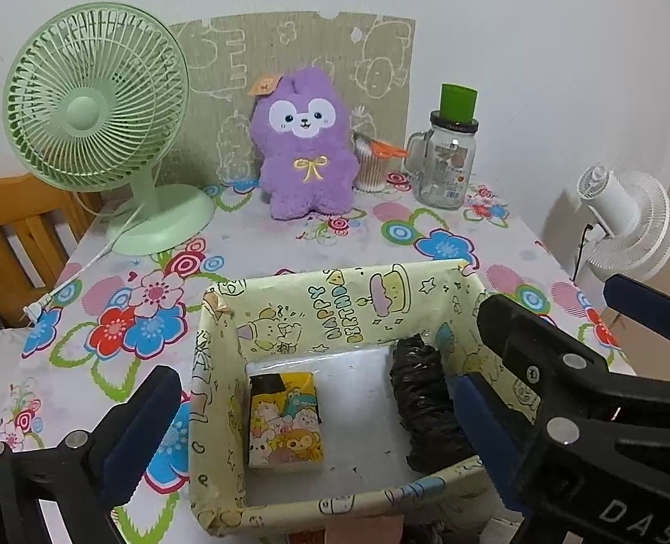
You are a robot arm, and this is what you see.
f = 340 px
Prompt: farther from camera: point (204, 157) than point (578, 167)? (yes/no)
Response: no

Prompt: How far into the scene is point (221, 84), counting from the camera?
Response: 431mm

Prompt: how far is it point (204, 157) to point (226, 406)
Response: 448mm

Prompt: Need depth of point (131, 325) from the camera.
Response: 301mm

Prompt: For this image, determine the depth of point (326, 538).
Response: 128mm

